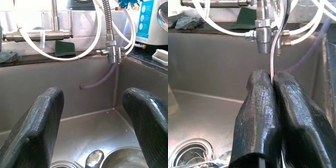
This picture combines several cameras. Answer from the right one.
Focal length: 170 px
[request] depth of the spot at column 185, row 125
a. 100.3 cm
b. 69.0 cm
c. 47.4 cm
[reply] c.
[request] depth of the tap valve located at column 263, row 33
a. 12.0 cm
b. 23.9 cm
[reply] b.
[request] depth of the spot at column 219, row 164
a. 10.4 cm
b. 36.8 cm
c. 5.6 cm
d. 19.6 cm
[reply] b.
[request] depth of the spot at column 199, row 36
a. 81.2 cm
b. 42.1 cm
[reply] b.
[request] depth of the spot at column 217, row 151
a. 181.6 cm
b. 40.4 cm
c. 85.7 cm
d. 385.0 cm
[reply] b.
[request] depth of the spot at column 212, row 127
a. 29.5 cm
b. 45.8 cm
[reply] b.
